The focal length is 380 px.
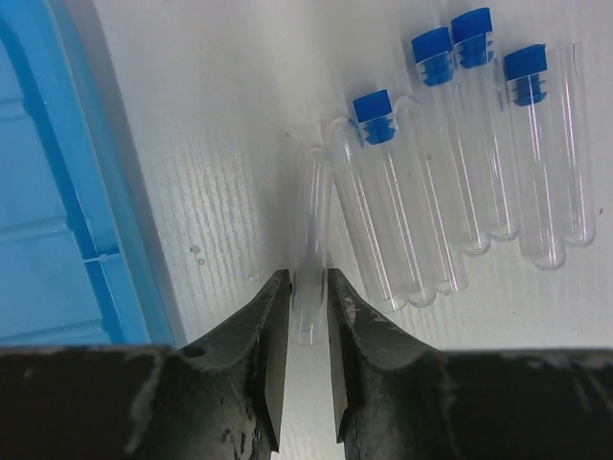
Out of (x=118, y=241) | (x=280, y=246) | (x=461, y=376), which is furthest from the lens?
(x=280, y=246)

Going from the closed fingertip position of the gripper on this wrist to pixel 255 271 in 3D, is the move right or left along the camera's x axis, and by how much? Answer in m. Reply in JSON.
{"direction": "left", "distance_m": 0.020}

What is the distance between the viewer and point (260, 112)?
0.449 ft

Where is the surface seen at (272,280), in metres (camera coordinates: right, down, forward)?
(-0.014, 0.018, 0.129)

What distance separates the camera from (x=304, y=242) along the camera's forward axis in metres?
0.148

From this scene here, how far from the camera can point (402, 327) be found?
15.7cm

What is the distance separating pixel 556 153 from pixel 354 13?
0.094 meters

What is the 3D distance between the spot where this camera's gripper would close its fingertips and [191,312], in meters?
0.049

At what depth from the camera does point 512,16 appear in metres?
0.134

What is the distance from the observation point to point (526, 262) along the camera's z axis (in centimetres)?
15.3

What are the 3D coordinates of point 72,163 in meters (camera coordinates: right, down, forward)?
(-0.087, -0.024, 0.134)

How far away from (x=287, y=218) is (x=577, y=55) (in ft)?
0.407

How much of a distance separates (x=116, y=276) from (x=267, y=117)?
8.4 centimetres

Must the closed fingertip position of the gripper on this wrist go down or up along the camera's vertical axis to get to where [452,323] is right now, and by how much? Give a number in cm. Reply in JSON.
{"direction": "down", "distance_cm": 2.1}

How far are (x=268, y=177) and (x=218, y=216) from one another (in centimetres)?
2.4

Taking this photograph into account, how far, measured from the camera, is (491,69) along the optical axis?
5.34 inches

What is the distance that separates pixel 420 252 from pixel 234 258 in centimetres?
7.4

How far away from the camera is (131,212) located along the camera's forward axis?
13.8cm

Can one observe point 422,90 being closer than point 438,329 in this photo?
Yes

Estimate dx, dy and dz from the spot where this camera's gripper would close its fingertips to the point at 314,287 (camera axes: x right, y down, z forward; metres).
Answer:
(0.003, 0.004, 0.002)

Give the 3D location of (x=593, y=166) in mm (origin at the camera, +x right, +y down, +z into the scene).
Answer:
(111, -25, 146)

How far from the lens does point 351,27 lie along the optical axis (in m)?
0.132

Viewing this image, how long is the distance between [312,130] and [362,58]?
0.031 metres

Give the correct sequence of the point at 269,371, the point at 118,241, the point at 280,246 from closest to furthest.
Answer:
the point at 269,371, the point at 118,241, the point at 280,246

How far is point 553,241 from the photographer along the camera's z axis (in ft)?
0.497

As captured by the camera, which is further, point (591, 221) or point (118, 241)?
point (591, 221)
